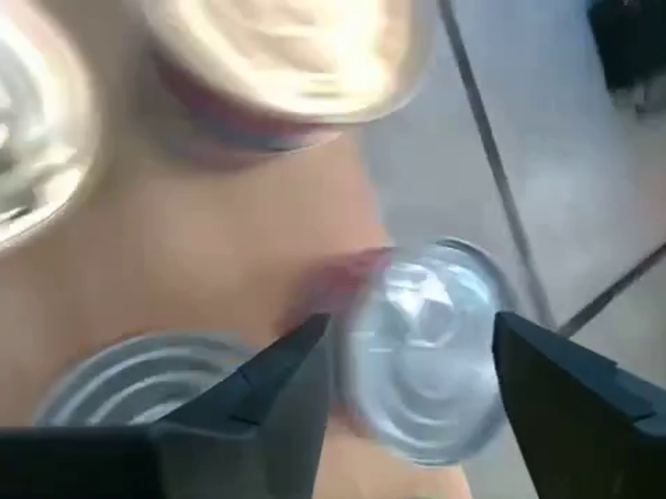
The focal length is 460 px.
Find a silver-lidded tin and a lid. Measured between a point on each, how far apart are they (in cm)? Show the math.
Silver-lidded tin: pixel (9, 110), depth ~ 15.3 cm
Lid: pixel (419, 372), depth ~ 16.6 cm
Gap across the image ~ 16.8 cm
Depth gap = 16.6 - 15.3 = 1.3 cm
Distance = sqrt(gap across the image**2 + depth gap**2) = sqrt(16.8**2 + 1.3**2) = 16.9 cm
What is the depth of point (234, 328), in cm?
19.1
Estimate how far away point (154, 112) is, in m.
0.179
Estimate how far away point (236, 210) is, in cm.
19.6
